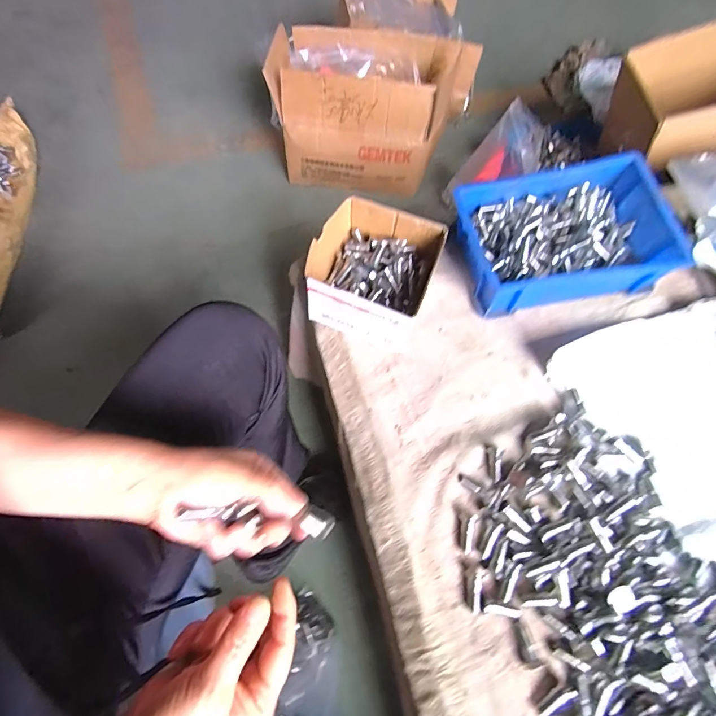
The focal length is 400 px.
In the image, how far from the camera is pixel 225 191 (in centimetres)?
108.6

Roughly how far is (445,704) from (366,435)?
0.815 feet

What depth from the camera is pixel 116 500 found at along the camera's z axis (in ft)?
0.933

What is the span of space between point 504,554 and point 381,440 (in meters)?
0.165

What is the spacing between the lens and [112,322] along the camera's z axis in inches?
33.91

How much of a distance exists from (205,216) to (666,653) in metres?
1.140

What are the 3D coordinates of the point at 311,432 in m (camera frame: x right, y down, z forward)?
(-0.089, 0.145, 0.767)

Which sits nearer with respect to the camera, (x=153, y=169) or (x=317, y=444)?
(x=317, y=444)

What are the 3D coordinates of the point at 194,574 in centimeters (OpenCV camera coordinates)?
(-20.1, 26.6, 48.6)

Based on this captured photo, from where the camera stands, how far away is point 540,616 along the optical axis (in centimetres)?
37.4

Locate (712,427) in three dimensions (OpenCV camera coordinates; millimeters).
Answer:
(430, 84, 479)

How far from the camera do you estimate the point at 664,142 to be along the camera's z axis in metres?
0.743

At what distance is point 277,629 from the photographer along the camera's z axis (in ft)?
0.883

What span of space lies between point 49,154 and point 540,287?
1314 mm

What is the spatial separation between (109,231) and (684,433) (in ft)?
3.943

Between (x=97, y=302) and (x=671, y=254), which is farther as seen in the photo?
(x=97, y=302)

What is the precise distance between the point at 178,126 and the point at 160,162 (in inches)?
6.64

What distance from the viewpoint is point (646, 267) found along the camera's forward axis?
0.476 meters

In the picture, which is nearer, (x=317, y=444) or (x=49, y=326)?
(x=317, y=444)

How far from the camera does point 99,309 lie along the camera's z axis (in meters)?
0.875

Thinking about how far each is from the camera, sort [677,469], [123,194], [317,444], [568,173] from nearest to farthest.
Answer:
[677,469], [568,173], [317,444], [123,194]

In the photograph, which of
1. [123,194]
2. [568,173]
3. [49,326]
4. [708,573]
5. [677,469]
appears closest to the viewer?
[708,573]

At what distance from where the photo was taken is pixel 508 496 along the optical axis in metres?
0.415
